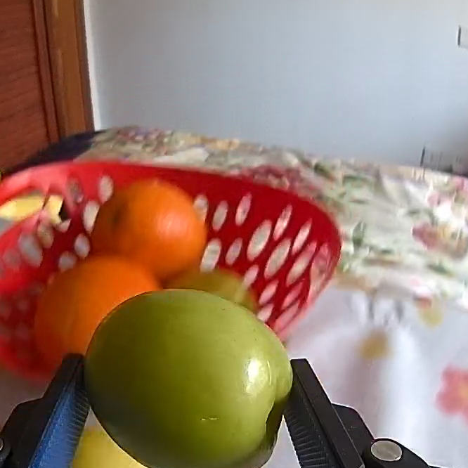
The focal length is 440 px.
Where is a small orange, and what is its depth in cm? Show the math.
Position in the image: (152, 224)
Edges: (104, 203), (203, 249)
Apparent size = √((203 - 104)² + (249 - 203)²) = 109 px
Physical size ≈ 7.4 cm
Depth = focal length × physical size / apparent size = 440 × 7.4 / 109 = 29.9 cm
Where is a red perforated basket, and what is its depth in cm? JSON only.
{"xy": [268, 233], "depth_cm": 31.3}
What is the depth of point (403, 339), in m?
0.293
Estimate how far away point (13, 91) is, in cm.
110.8
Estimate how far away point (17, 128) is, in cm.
116.2
